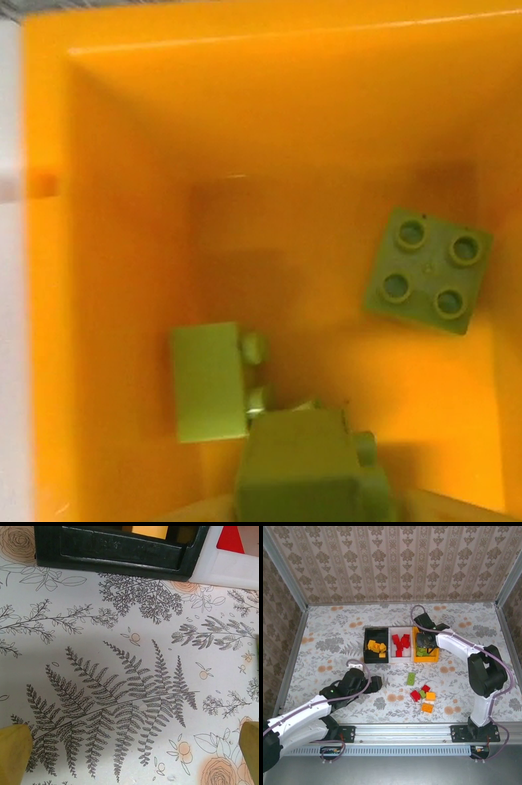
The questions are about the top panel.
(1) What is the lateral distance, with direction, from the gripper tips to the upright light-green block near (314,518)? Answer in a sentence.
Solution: Laterally, the upright light-green block near (314,518) lies away from the gripper tips by 0.2 cm to the left.
